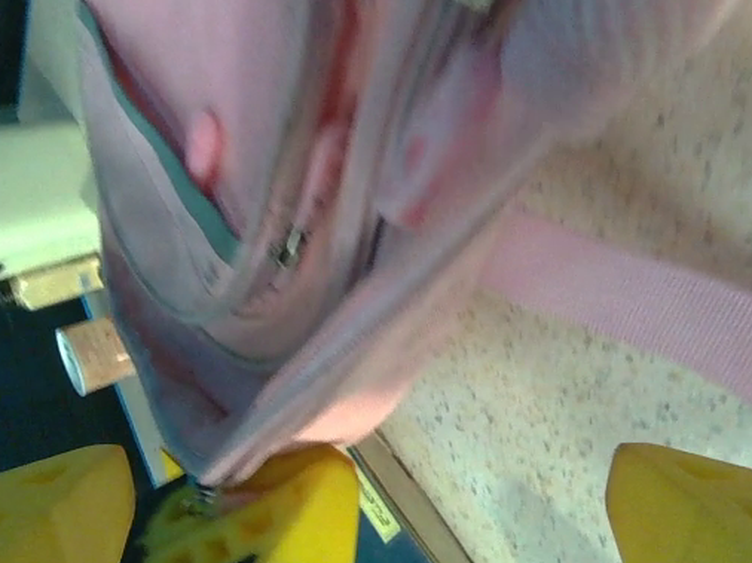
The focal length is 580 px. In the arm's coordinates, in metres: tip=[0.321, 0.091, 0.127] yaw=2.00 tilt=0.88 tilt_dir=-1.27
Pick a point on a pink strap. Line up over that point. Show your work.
Pink strap: pixel (656, 305)
Spot straight below the gripper: (678, 287)
Gap right in the image ≈ -0.006 m
Gap up in the image ≈ -0.007 m
Image right, in the arm's axes = (cos(yaw), sin(yaw)) = (cos(2.00), sin(2.00)) = (-0.416, 0.909)
Image up, in the arm's axes = (-sin(yaw), cos(yaw)) = (-0.909, -0.416)
Move = gap right × image right + gap up × image up = -0.006 × (-0.416, 0.909) + (-0.007) × (-0.909, -0.416) = (0.009, -0.003) m
New position = tip + move = (0.321, 0.091) + (0.009, -0.003) = (0.330, 0.088) m
Length of the move = √(0.009² + (-0.003)²) = 0.009 m
Lined up to begin with (within 0.02 m)? 0.009 < 0.02, so yes
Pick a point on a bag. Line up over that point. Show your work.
Bag: pixel (256, 119)
Spot straight below the gripper: (678, 287)
Gap right in the image ≈ -0.091 m
Gap up in the image ≈ 0.045 m
Image right, in the arm's axes = (cos(yaw), sin(yaw)) = (cos(2.00), sin(2.00)) = (-0.416, 0.909)
Image up, in the arm's axes = (-sin(yaw), cos(yaw)) = (-0.909, -0.416)
Move = gap right × image right + gap up × image up = -0.091 × (-0.416, 0.909) + 0.045 × (-0.909, -0.416) = (-0.003, -0.101) m
New position = tip + move = (0.321, 0.091) + (-0.003, -0.101) = (0.318, -0.010) m
Length of the move = √((-0.003)² + (-0.101)²) = 0.101 m
Lined up to begin with (within 0.02 m)? 0.101 ≥ 0.02, so no
